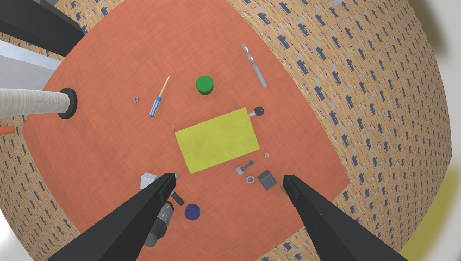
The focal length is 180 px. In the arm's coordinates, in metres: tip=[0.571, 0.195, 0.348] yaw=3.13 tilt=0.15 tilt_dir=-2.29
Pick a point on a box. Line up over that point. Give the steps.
Box: pixel (217, 140)
Going straight down, the gripper lands at: (218, 140)
Offset right in the image ≈ -0.001 m
Offset up in the image ≈ 0.001 m
Image right, in the arm's axes = (cos(yaw), sin(yaw)) = (cos(3.13), sin(3.13)) = (-1.000, 0.012)
Image up, in the arm's axes = (-sin(yaw), cos(yaw)) = (-0.012, -1.000)
Move = offset right × image right + offset up × image up = -0.001 × (-1.000, 0.012) + 0.001 × (-0.012, -1.000) = (0.001, -0.001) m
Goal = tip + move = (0.571, 0.195) + (0.001, -0.001) = (0.572, 0.194) m
Distance to move = √(0.001² + (-0.001)²) = 0.001 m
Lined up before the move (within 0.02 m)? 0.001 < 0.02, so yes
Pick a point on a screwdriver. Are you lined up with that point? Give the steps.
Screwdriver: pixel (157, 100)
Going straight down, the gripper lands at: (218, 140)
Offset right in the image ≈ -0.141 m
Offset up in the image ≈ 0.091 m
Image right, in the arm's axes = (cos(yaw), sin(yaw)) = (cos(3.13), sin(3.13)) = (-1.000, 0.012)
Image up, in the arm's axes = (-sin(yaw), cos(yaw)) = (-0.012, -1.000)
Move = offset right × image right + offset up × image up = -0.141 × (-1.000, 0.012) + 0.091 × (-0.012, -1.000) = (0.140, -0.093) m
Goal = tip + move = (0.571, 0.195) + (0.140, -0.093) = (0.711, 0.102) m
Distance to move = √(0.140² + (-0.093)²) = 0.168 m
Lined up (within 0.02 m)? 0.168 ≥ 0.02, so no
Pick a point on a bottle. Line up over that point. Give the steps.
Bottle: pixel (160, 224)
Going straight down, the gripper lands at: (218, 140)
Offset right in the image ≈ -0.125 m
Offset up in the image ≈ -0.167 m
Image right, in the arm's axes = (cos(yaw), sin(yaw)) = (cos(3.13), sin(3.13)) = (-1.000, 0.012)
Image up, in the arm's axes = (-sin(yaw), cos(yaw)) = (-0.012, -1.000)
Move = offset right × image right + offset up × image up = -0.125 × (-1.000, 0.012) + (-0.167) × (-0.012, -1.000) = (0.127, 0.166) m
Goal = tip + move = (0.571, 0.195) + (0.127, 0.166) = (0.698, 0.361) m
Distance to move = √(0.127² + 0.166²) = 0.209 m
Lined up before the move (within 0.02 m)? 0.209 ≥ 0.02, so no
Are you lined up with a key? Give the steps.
Key: pixel (257, 111)
Going straight down, the gripper lands at: (218, 140)
Offset right in the image ≈ 0.095 m
Offset up in the image ≈ 0.067 m
Image right, in the arm's axes = (cos(yaw), sin(yaw)) = (cos(3.13), sin(3.13)) = (-1.000, 0.012)
Image up, in the arm's axes = (-sin(yaw), cos(yaw)) = (-0.012, -1.000)
Move = offset right × image right + offset up × image up = 0.095 × (-1.000, 0.012) + 0.067 × (-0.012, -1.000) = (-0.096, -0.066) m
Goal = tip + move = (0.571, 0.195) + (-0.096, -0.066) = (0.475, 0.129) m
Distance to move = √((-0.096)² + (-0.066)²) = 0.116 m
Lined up (within 0.02 m)? 0.116 ≥ 0.02, so no
